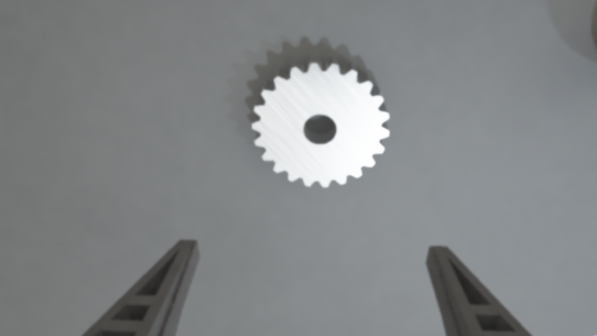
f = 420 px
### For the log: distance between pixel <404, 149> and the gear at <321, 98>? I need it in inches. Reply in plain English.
I get 1.8 inches.

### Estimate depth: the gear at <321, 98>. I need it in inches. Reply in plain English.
6.3 inches from the camera.

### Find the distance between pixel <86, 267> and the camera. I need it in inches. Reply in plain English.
9.0 inches from the camera.

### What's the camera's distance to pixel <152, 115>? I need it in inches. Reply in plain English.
Looks like 7.1 inches.

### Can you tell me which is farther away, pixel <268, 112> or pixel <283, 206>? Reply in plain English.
Farther: pixel <283, 206>

